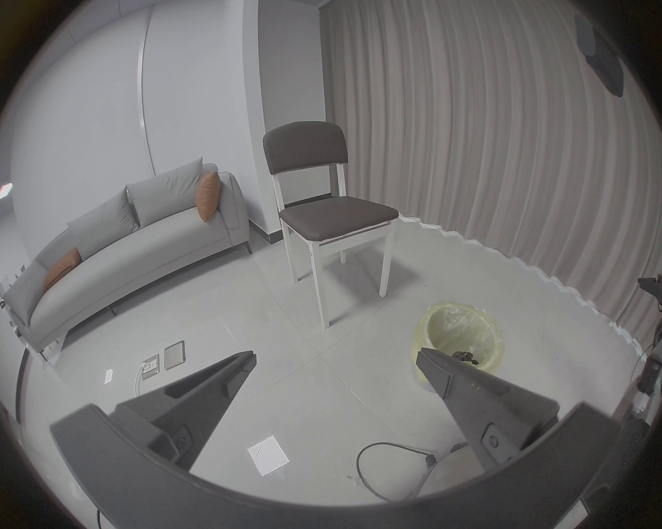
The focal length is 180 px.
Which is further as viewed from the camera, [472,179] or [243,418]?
[472,179]

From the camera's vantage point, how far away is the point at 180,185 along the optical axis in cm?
110.6

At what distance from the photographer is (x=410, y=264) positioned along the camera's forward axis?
1097mm

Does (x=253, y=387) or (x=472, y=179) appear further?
(x=472, y=179)

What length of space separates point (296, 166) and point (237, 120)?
944 millimetres

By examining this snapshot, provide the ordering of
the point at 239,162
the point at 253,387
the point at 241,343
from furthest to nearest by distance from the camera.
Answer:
the point at 239,162, the point at 241,343, the point at 253,387

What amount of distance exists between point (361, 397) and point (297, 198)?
2.251 metres

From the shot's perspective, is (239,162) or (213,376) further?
(239,162)

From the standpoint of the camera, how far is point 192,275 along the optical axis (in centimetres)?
115.8

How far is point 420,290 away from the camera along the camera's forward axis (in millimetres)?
903

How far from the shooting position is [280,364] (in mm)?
626

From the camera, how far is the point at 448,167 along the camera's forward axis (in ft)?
4.040

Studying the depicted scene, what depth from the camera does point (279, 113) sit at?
62.16 inches

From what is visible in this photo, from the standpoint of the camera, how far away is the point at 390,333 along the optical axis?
2.337ft

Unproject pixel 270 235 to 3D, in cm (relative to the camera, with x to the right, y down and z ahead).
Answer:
(-51.0, -25.5, 143.3)

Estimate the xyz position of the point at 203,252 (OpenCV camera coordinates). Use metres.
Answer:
(-0.886, -0.092, 1.076)

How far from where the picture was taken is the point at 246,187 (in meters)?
1.375

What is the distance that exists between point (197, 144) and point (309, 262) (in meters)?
1.637

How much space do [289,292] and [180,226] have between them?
0.845 meters

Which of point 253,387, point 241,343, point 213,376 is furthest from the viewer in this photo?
point 241,343

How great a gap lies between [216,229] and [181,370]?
34.04 inches

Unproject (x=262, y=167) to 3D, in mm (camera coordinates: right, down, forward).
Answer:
(-501, -724, 1157)

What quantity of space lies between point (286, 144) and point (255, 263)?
33.30 inches
